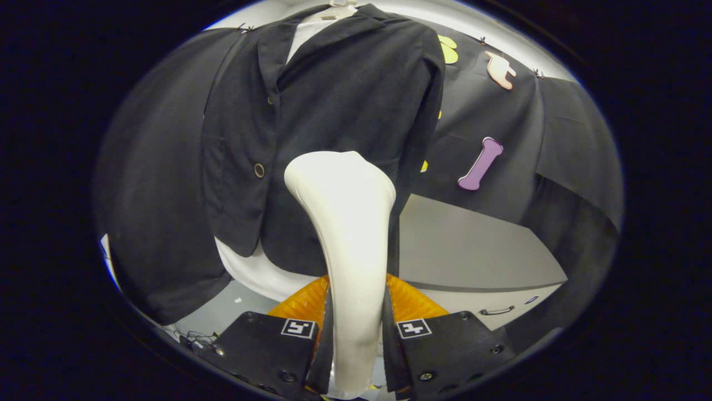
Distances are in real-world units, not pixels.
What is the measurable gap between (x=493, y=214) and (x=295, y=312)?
3.241 feet

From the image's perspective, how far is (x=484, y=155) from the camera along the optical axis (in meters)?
0.633

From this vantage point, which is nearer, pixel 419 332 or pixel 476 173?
pixel 419 332

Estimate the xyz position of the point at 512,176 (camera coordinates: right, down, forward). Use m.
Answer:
(0.742, -0.151, 0.628)

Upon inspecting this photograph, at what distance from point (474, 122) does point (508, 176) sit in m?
0.346

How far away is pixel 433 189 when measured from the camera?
0.749 meters

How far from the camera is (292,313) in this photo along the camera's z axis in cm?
7.3

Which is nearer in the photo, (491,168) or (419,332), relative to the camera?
(419,332)

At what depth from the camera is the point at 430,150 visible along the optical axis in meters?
0.658

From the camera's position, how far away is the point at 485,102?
0.496 m

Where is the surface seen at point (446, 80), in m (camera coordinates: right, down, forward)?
(0.349, -0.572, 0.488)

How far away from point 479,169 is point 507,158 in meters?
0.179

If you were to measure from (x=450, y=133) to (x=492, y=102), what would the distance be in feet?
0.995

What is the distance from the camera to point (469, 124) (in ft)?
1.877

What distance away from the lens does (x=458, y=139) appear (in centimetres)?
61.7

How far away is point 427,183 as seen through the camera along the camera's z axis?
2.414 ft

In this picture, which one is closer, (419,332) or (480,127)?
(419,332)
